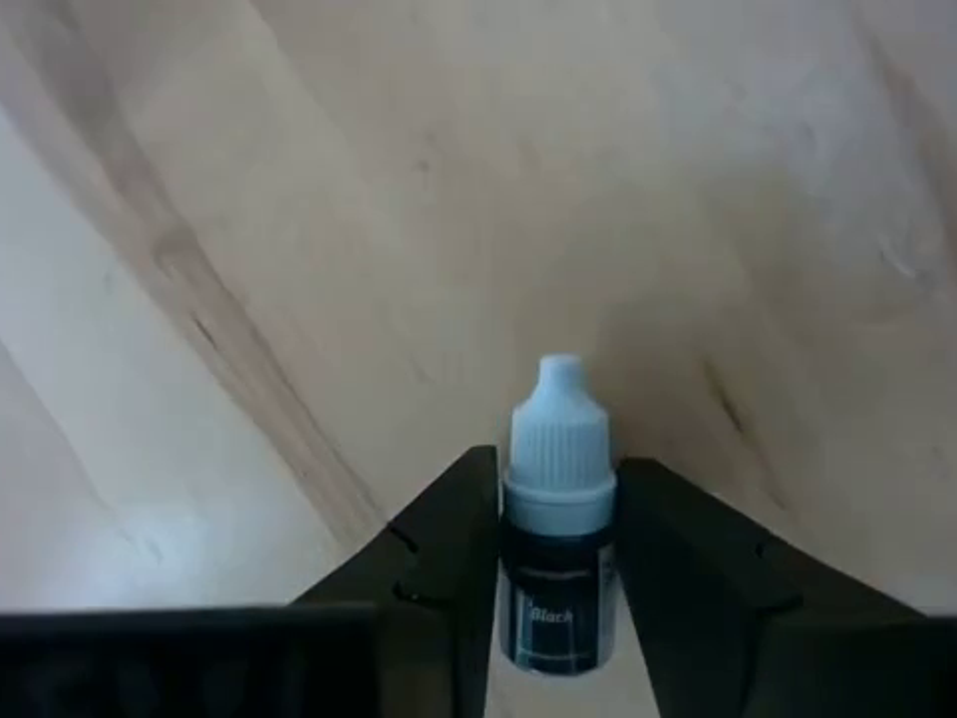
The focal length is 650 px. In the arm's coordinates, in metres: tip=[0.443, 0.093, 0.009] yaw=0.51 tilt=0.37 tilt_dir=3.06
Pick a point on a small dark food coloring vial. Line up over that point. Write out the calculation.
Small dark food coloring vial: pixel (559, 501)
Spot straight below the gripper: (565, 479)
Offset right in the picture ≈ 0.003 m
Offset up in the picture ≈ 0.003 m
Picture right, in the arm's axes = (cos(yaw), sin(yaw)) = (cos(0.51), sin(0.51)) = (0.873, 0.488)
Picture up, in the arm's axes = (-sin(yaw), cos(yaw)) = (-0.488, 0.873)
Move = offset right × picture right + offset up × picture up = 0.003 × (0.873, 0.488) + 0.003 × (-0.488, 0.873) = (0.001, 0.004) m
New position = tip + move = (0.443, 0.093) + (0.001, 0.004) = (0.444, 0.097) m
Distance to move = √(0.001² + 0.004²) = 0.004 m
Lined up before moving (within 0.02 m)? 0.004 < 0.02, so yes
